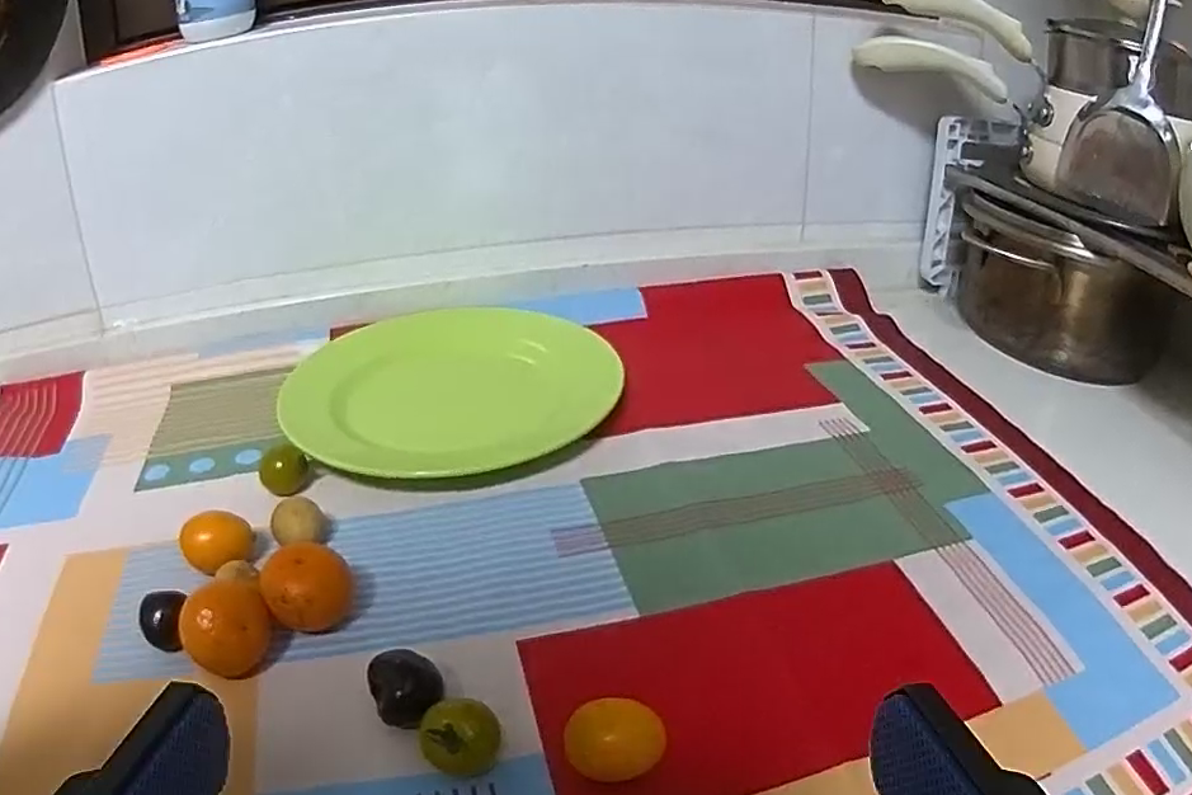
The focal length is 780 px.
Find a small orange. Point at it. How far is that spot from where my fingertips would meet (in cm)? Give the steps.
Where the fingertips would meet: pixel (556, 669), depth: about 12.9 cm
Small orange: pixel (309, 587), depth: about 31.6 cm
Ahead = object depth - fingertip depth = 31.6 - 12.9 = 18.7 cm
Right of the fingertips: about -10.3 cm
Down from the fingertips: about 1.9 cm
Straight-line distance = sqrt(ahead^2 + right^2 + down^2) = sqrt(18.7^2 + (-10.3)^2 + 1.9^2) = 21.4 cm
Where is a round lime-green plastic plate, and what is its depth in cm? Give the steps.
Position in the image: (443, 391)
Edge pixels: (277, 413), (622, 373)
Size in pixels = sqrt((622 - 277)^2 + (413 - 373)^2) = 347 px
True size: about 21.8 cm
Distance = focal length * true size / size in pixels = 780 * 21.8 / 347 = 49.0 cm
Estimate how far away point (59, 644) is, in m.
0.320
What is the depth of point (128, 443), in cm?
47.7
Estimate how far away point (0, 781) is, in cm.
24.9
